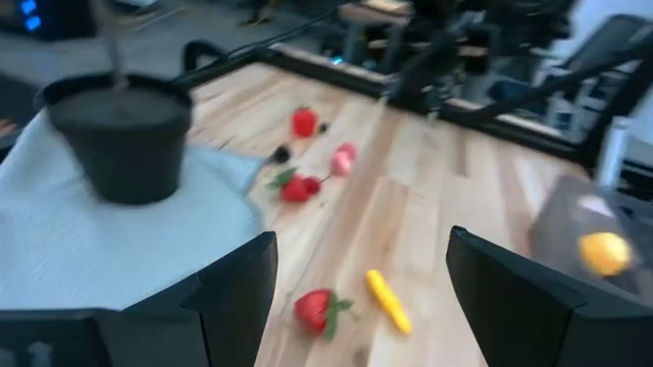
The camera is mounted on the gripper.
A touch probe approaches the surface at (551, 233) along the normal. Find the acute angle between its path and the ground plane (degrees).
5 degrees
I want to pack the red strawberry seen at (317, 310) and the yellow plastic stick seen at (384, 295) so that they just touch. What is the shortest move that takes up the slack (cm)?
2.5 centimeters
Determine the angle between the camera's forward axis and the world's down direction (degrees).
55 degrees
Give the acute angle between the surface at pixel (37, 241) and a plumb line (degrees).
88 degrees
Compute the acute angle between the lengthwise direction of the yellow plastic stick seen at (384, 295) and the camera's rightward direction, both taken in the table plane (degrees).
62 degrees
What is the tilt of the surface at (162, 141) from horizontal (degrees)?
77 degrees
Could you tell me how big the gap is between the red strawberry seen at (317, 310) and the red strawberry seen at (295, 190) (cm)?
13.4 centimeters
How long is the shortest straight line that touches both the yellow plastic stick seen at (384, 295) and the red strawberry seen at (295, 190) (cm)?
11.5 centimeters
